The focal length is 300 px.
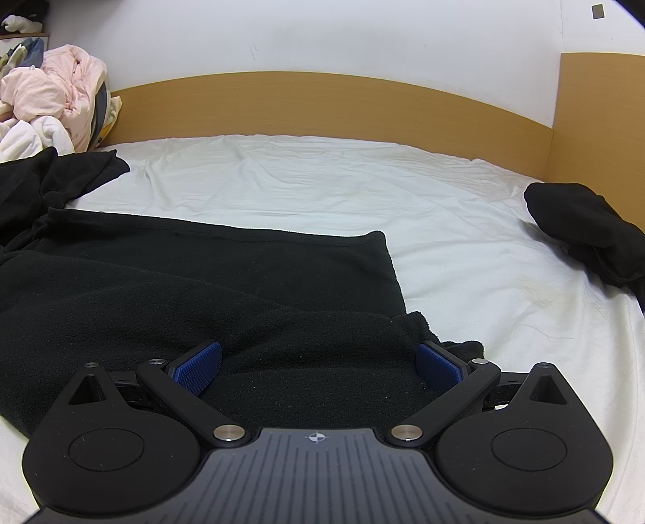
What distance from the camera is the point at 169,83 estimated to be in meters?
0.613

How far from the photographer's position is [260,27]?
23.55 inches

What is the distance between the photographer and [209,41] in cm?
59.2

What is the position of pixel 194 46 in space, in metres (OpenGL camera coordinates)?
(-0.369, 0.661, -0.588)

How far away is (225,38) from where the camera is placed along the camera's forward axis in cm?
59.5

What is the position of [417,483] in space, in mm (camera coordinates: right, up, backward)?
(16, -36, -39)

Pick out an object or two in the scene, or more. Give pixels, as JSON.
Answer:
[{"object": "white sheet", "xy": [322, 194]}, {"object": "wooden headboard", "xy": [322, 105]}, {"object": "white wall", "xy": [322, 36]}, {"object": "taller wooden panel", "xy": [601, 117]}]

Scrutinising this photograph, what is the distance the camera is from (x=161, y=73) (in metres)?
0.605

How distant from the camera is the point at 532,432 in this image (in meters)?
0.045

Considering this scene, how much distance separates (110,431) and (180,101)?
0.874m

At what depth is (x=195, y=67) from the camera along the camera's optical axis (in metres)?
0.624

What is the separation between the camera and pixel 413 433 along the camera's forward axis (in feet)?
0.186
